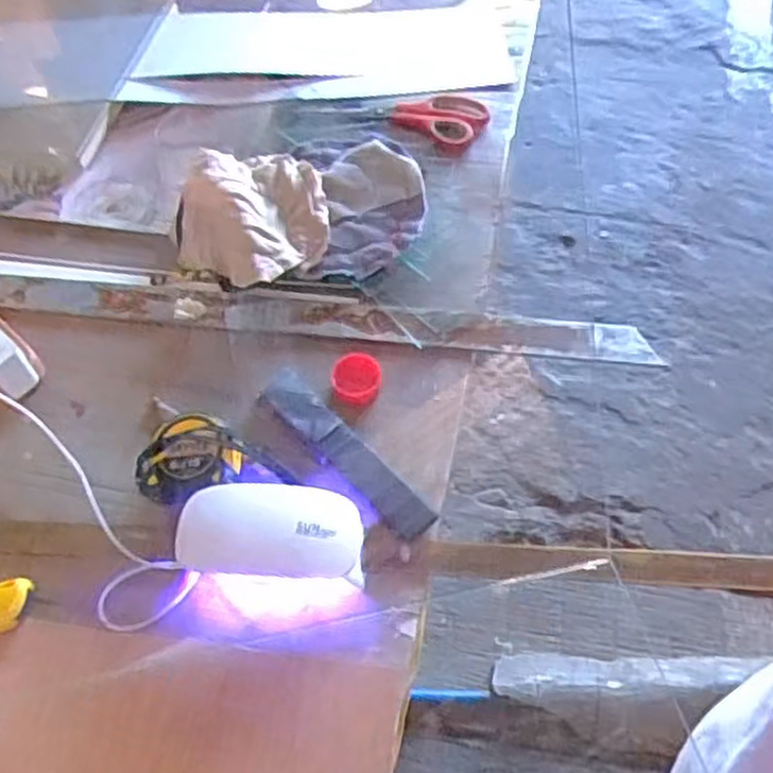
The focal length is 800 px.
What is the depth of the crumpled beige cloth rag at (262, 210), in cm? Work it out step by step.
Opposite edges: (176, 218), (329, 218)
True span across the line of sight ≈ 14.2 cm
Span in pixels = 329 − 176 = 153 px
Depth = focal length × true span / span in pixels = 800 × 14.2 / 153 = 74.2 cm
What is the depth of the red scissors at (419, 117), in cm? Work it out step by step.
Opposite edges: (313, 113), (490, 113)
True span across the line of sight ≈ 18.6 cm
Span in pixels = 490 − 313 = 177 px
Depth = focal length × true span / span in pixels = 800 × 18.6 / 177 = 84.1 cm
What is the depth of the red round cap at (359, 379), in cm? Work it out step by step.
Opposite edges: (357, 351), (357, 407)
True span across the line of sight ≈ 4.6 cm
Span in pixels = 407 − 351 = 56 px
Depth = focal length × true span / span in pixels = 800 × 4.6 / 56 = 65.7 cm
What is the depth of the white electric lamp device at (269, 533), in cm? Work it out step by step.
Opposite edges: (177, 523), (363, 538)
True span across the line of sight ≈ 13.2 cm
Span in pixels = √((363 − 177)² + (538 − 523)²) = 187 px
Depth = focal length × true span / span in pixels = 800 × 13.2 / 187 = 56.5 cm
